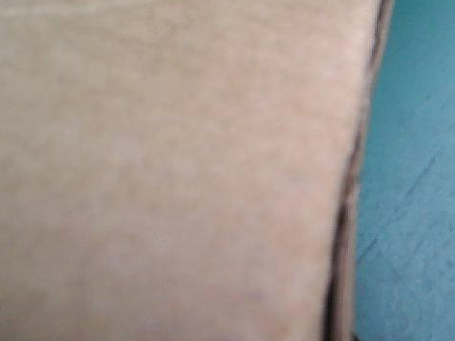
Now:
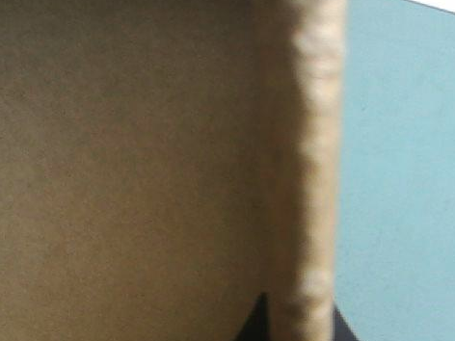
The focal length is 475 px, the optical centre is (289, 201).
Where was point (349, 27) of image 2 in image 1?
out of view
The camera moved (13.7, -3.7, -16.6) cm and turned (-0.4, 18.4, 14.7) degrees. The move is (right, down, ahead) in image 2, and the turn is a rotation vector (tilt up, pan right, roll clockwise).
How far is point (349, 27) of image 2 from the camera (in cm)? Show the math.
In image 1: out of view, so can't triangulate
Depth by eye ~ 49.9 cm
